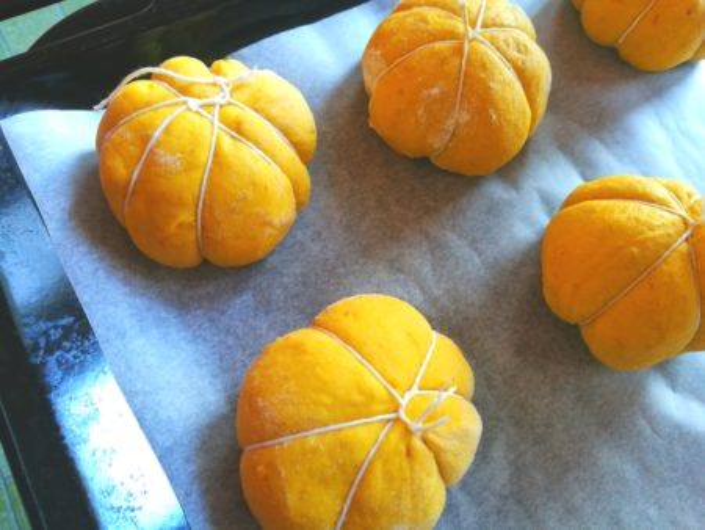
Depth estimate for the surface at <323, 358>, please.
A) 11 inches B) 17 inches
B) 17 inches
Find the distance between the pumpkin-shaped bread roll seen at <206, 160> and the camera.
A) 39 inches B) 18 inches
B) 18 inches
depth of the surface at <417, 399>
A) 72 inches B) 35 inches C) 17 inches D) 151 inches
C) 17 inches
